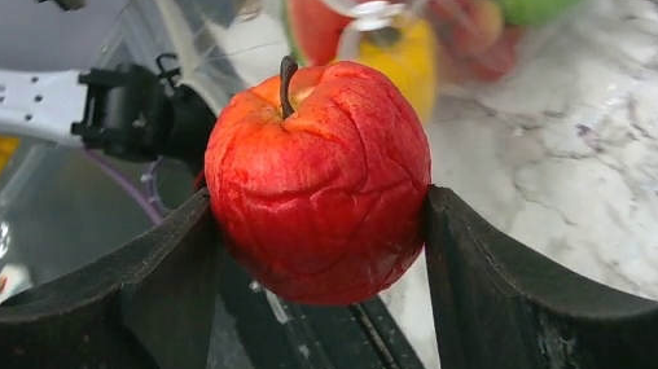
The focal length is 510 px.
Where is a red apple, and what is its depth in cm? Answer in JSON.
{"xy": [319, 150], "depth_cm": 11.8}
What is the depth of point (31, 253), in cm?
76.5
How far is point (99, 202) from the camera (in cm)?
68.8
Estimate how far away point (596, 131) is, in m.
0.35
